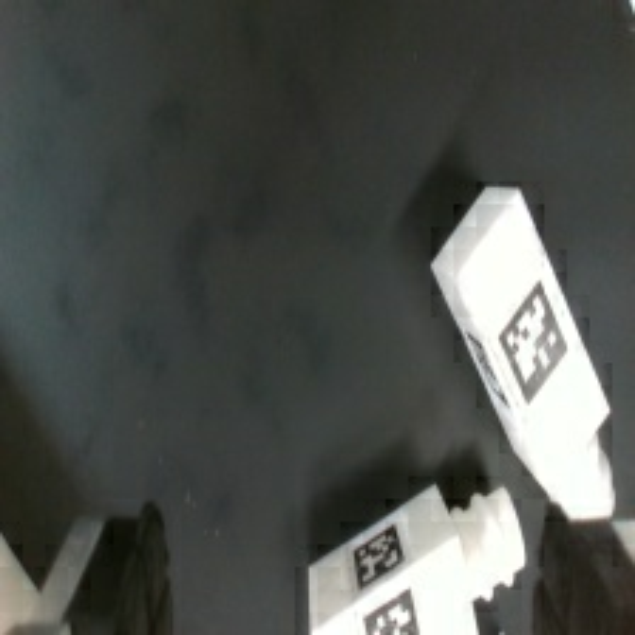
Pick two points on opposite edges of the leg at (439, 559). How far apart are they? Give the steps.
True size: about 8.7 cm
Edge pixels: (318, 559), (523, 559)
Size in pixels = 523 - 318 = 205 px
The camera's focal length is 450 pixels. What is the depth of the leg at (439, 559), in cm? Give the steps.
Depth = focal length * true size / size in pixels = 450 * 8.7 / 205 = 19.1 cm
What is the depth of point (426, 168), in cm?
19.3
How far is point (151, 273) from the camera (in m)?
0.191
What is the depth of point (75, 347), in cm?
19.3
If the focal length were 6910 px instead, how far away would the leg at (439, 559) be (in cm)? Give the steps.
Depth = focal length * true size / size in pixels = 6910 * 8.7 / 205 = 293.3 cm
